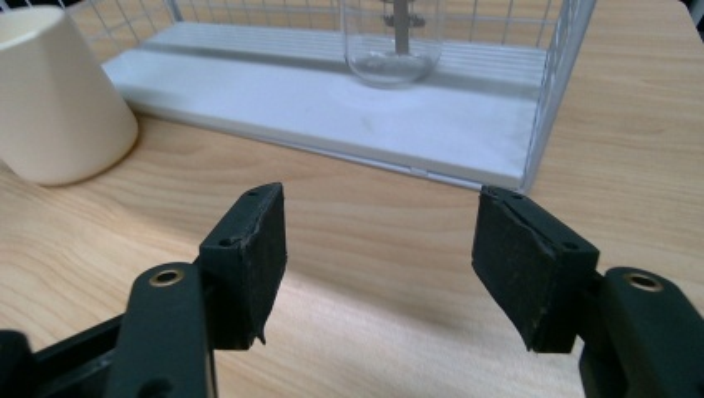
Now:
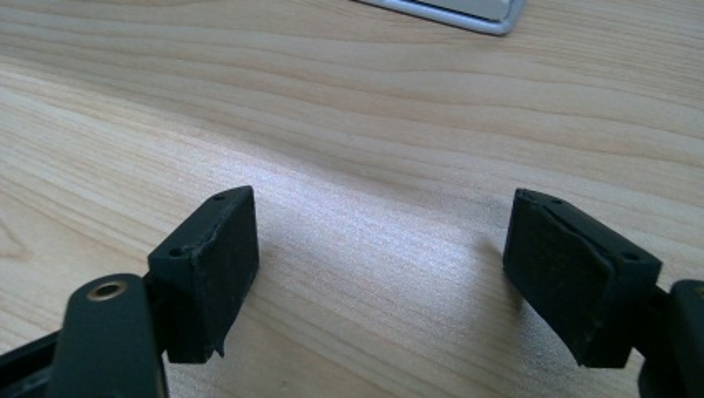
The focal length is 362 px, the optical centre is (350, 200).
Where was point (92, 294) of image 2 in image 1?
on the gripper
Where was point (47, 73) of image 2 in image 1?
[194, 239]
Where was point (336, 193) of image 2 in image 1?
[402, 332]
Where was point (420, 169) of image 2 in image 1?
[465, 312]
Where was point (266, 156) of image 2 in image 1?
[348, 302]
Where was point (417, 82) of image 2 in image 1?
[457, 239]
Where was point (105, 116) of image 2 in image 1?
hidden
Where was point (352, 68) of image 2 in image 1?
[407, 229]
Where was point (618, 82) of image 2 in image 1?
[620, 233]
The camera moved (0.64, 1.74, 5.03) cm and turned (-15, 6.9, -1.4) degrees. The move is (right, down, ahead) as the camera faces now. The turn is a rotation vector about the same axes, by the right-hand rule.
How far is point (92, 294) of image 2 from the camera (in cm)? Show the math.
Match in image 1: it moves with the camera, so can't triangulate
Estimated depth ≈ 5.8 cm
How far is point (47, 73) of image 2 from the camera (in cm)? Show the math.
Match in image 1: (194, 239)
Lens distortion: small
Corrected for the turn = (194, 239) rotated by (15, -6.9, 1.4) degrees = (138, 138)
Shift in x = 138 - 47 = 91 px
Pixels from centre = 138 - 350 = -212 px
Depth = (focal length · move right - pixels from centre · move ahead) / shift = (362 · 0.64 - (-212) · 5.03) / 91 = (231.68 - (-1066.36)) / 91 = 1298.04 / 91 = 14.3 cm
